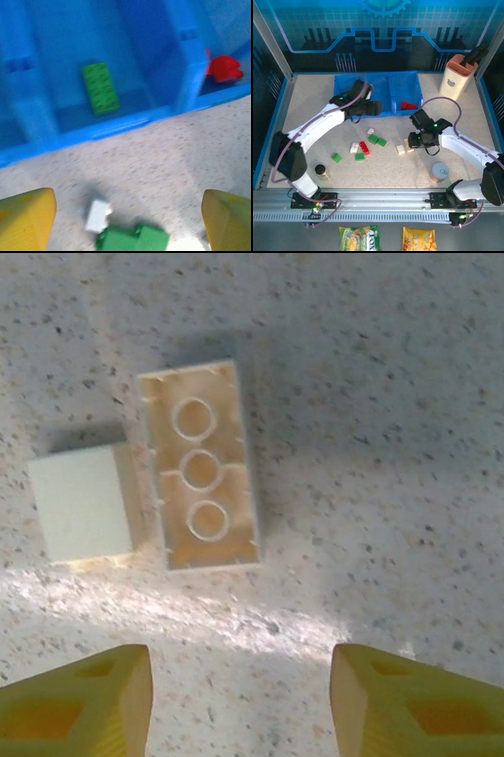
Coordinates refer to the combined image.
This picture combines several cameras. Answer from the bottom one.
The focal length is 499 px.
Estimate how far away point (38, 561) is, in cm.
19.0
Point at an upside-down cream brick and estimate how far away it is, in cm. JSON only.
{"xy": [197, 465], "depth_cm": 15.5}
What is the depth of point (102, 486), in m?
0.166
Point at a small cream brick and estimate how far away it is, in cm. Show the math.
Pixel: (85, 503)
Endpoints: (77, 450), (101, 558)
Size in pixels = sqrt((101 - 77)**2 + (558 - 450)**2) = 111 px
Actual size ~ 3.7 cm
Distance = focal length * actual size / size in pixels = 499 * 3.7 / 111 = 16.6 cm
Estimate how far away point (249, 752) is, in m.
0.192
